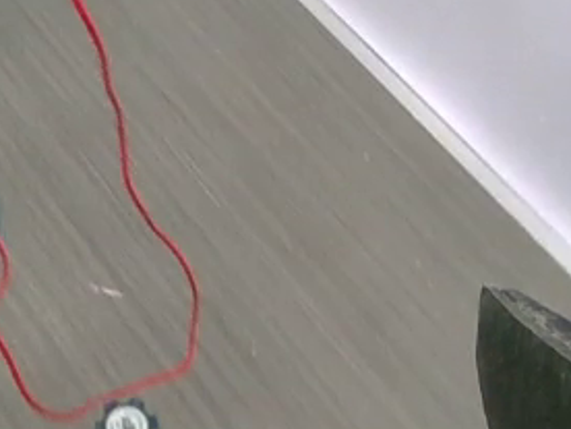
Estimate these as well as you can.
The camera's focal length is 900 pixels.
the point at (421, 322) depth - 26.7 in
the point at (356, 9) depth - 34.0 in
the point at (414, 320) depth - 26.7 in
